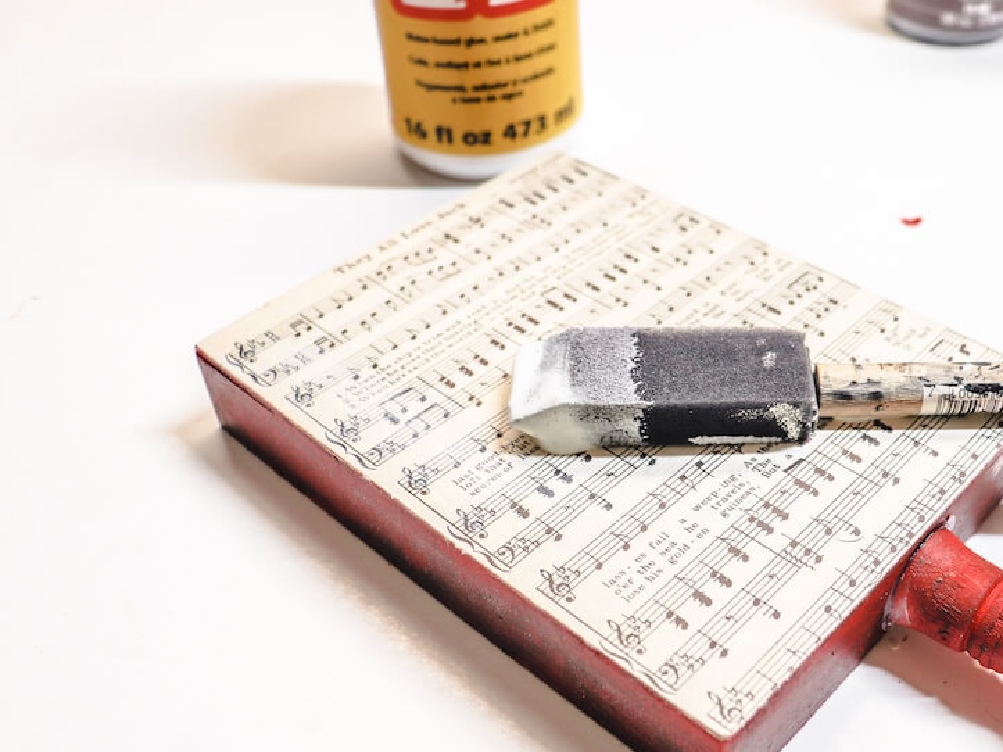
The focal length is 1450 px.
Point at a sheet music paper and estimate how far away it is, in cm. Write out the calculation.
Pixel: (638, 511)
Edge pixels: (300, 289), (905, 550)
Size in pixels = √((905 - 300)² + (550 - 289)²) = 659 px
Actual size ≈ 16.6 cm
Depth = focal length × actual size / size in pixels = 1450 × 16.6 / 659 = 36.5 cm
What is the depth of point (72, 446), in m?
0.41
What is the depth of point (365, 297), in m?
0.41
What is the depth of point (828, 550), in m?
0.34
